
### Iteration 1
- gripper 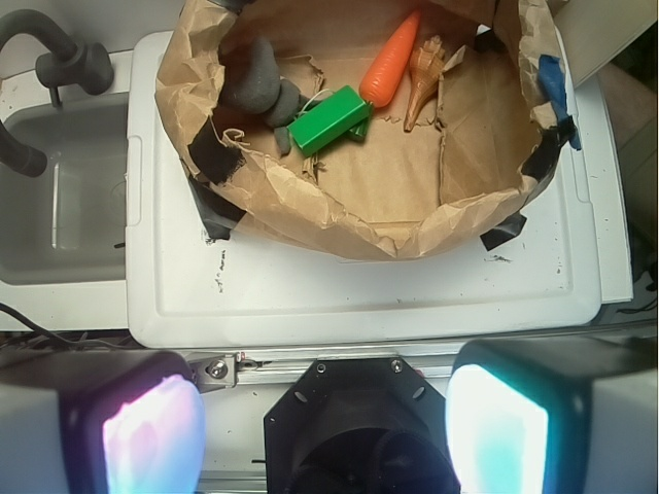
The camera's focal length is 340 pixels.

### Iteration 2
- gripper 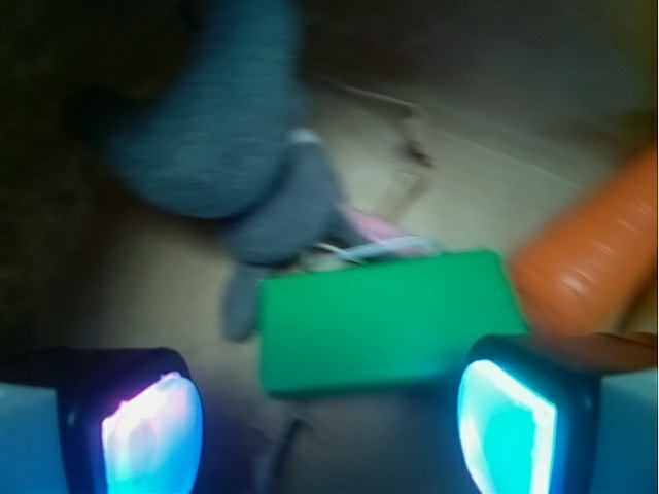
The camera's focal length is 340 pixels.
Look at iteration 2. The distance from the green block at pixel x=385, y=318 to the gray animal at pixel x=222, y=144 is 5.2 cm.
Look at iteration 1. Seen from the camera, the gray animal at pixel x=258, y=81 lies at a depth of 24.5 cm.
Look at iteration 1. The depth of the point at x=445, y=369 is 26.9 cm.
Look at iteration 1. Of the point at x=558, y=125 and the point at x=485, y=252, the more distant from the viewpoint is the point at x=485, y=252.
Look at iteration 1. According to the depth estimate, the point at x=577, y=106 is 28.5 cm from the camera.
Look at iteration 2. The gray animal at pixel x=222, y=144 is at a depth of 6.6 cm.
